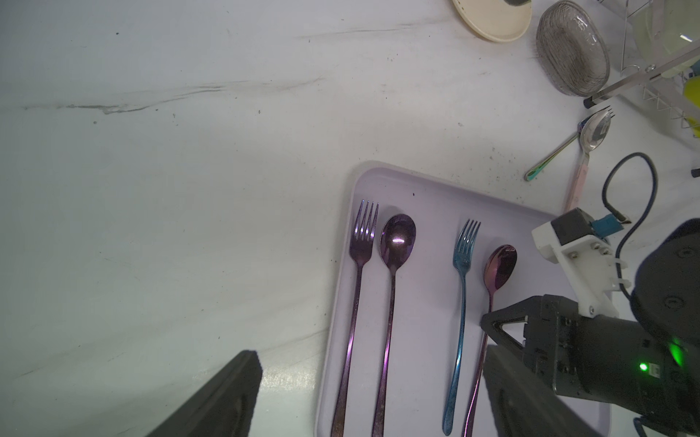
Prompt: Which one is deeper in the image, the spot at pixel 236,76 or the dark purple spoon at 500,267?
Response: dark purple spoon at 500,267

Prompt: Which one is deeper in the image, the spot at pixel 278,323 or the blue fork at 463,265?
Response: blue fork at 463,265

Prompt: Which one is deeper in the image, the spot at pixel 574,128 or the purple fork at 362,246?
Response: spot at pixel 574,128

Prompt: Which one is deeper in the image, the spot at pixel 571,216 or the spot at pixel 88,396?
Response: spot at pixel 571,216

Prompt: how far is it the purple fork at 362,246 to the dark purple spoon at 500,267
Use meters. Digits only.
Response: 0.165

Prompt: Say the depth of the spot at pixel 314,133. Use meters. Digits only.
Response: 0.257

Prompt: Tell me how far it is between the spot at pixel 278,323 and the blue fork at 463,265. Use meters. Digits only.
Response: 0.207

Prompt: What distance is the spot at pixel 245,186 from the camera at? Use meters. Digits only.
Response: 0.230

